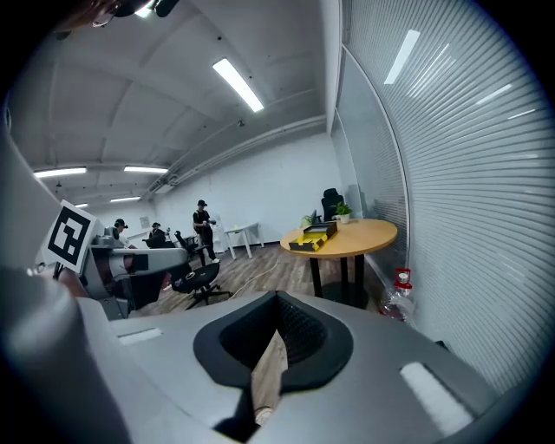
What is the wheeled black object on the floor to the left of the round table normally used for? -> Sitting on
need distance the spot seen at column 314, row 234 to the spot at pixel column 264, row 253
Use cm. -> 226cm
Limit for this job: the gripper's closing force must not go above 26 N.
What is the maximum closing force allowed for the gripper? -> 26 N
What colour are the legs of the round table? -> Black
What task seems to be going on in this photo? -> A gripper is being moved around an office-like room, near a round table with items on it.
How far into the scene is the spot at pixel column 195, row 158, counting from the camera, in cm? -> 377cm
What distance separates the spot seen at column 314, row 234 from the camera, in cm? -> 100cm
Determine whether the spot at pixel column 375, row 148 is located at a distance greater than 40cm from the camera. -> Yes
